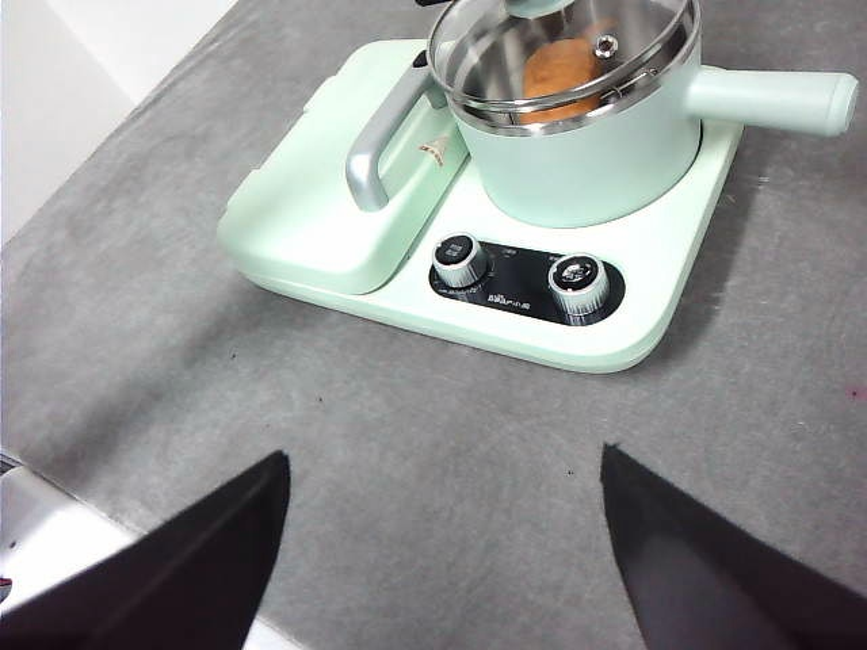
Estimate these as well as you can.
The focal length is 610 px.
Centring the knob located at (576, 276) horizontally in the photo means moving it to the left.
The translation of the knob located at (576, 276) that puts it where the chrome handle located at (416, 81) is, in camera coordinates, is 0.097 m to the left, 0.146 m up and 0.081 m forward.
